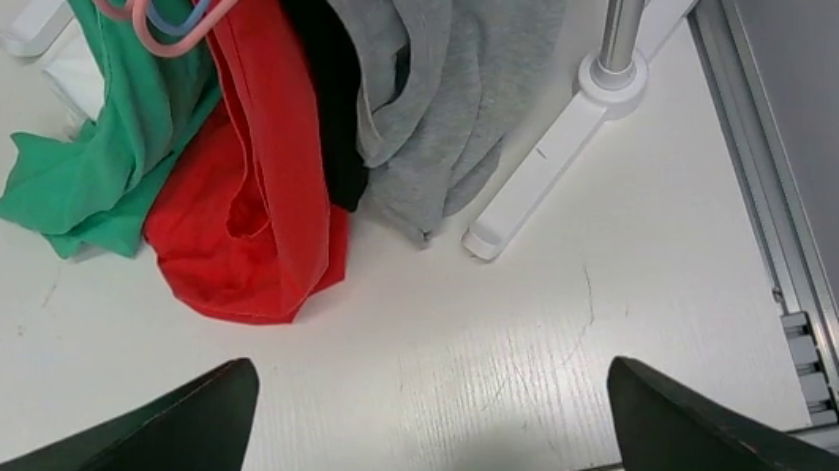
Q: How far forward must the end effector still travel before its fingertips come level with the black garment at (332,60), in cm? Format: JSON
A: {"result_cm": 24.3}
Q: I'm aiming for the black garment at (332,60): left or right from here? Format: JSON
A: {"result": "left"}
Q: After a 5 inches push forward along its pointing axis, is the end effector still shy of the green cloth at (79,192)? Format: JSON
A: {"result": true}
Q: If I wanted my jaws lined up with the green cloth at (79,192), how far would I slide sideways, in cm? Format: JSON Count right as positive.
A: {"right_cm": -28.0}
